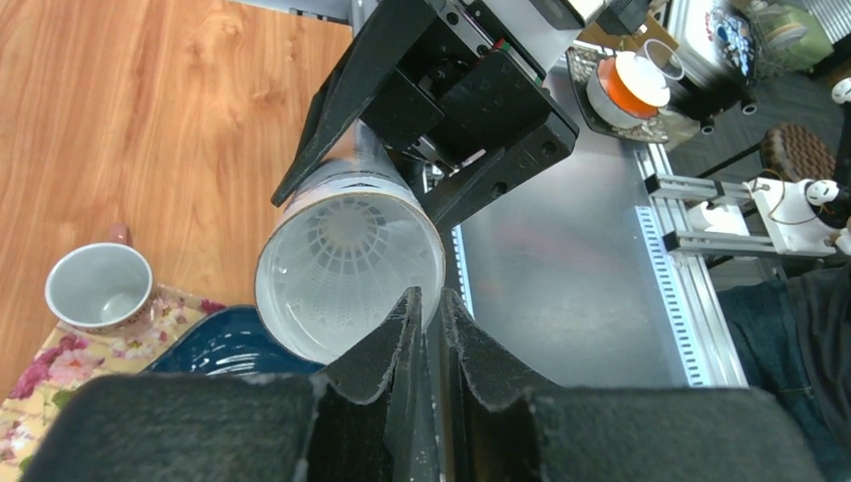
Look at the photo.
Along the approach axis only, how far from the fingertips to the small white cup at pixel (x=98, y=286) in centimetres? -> 12.4 cm
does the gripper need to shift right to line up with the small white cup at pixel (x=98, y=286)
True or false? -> false
